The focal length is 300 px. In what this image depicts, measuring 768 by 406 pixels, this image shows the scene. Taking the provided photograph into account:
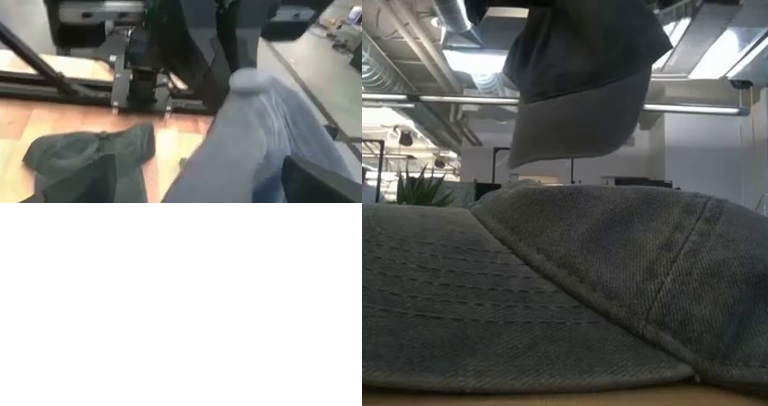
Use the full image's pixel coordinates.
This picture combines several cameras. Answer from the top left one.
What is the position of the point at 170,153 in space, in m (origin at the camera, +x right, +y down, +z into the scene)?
(-0.019, 0.095, 0.537)

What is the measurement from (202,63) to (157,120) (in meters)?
0.444

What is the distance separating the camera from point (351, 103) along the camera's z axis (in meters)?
2.670

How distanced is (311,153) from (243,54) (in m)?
0.075

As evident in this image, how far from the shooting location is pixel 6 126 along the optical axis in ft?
1.667

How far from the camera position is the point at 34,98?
576 millimetres

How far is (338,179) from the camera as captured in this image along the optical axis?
82mm

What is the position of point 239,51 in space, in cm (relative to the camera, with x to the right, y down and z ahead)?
(3.4, -2.9, 17.4)

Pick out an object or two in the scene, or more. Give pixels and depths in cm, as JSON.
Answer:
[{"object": "lifted cap", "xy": [247, 168], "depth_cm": 10.4}]

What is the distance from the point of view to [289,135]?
119 mm

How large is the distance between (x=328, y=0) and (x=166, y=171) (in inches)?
14.41

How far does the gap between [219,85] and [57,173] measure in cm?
33.2

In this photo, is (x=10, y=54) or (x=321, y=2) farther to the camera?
(x=10, y=54)

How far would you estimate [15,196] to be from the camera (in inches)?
15.91

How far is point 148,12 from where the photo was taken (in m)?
0.184

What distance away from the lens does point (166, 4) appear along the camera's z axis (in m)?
0.167

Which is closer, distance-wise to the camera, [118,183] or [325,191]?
[325,191]

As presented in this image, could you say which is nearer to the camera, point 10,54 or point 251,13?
point 251,13
